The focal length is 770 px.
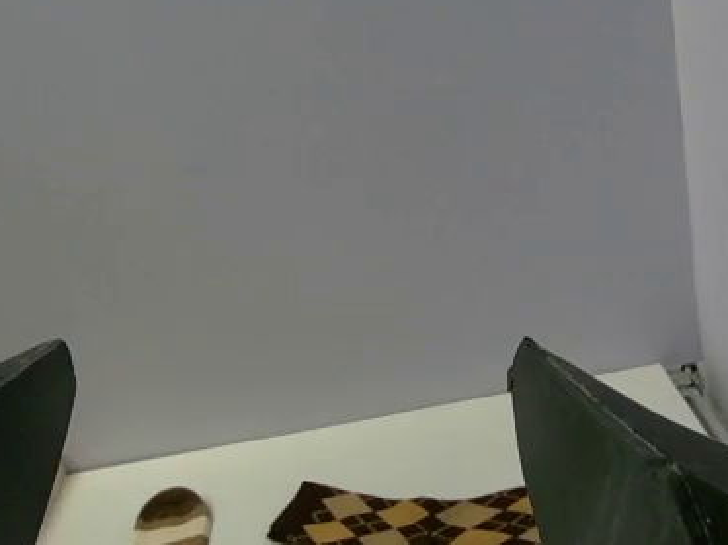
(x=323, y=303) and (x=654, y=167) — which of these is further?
(x=323, y=303)

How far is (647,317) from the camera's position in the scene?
832mm

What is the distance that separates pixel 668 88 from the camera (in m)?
0.726

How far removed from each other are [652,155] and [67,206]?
0.586m

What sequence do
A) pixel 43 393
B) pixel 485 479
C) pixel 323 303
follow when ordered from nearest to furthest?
pixel 43 393
pixel 485 479
pixel 323 303

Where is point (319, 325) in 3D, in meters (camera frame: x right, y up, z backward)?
(-0.050, -0.057, -0.834)

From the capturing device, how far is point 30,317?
83.4 cm

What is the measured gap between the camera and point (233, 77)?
718mm

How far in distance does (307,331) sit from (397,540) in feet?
0.808

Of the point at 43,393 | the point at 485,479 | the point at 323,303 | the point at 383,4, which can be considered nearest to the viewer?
the point at 43,393

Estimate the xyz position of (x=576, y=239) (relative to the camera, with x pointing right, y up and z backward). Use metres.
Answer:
(0.214, 0.034, -0.792)

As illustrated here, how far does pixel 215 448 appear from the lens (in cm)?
88.9

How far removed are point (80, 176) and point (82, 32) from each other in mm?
144

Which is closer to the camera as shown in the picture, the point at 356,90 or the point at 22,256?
the point at 356,90

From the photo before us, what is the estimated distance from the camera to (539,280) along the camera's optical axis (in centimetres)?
81.2

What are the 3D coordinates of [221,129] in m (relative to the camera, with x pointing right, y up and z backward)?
(-0.139, 0.139, -0.740)

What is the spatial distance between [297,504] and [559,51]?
1.638 feet

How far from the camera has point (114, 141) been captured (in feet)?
2.444

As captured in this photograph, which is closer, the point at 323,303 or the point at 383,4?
the point at 383,4

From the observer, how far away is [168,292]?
0.818 meters

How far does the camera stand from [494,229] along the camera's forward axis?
0.787 metres

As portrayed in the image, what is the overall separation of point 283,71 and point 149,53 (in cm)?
12.8

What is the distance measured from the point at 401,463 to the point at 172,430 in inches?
11.18
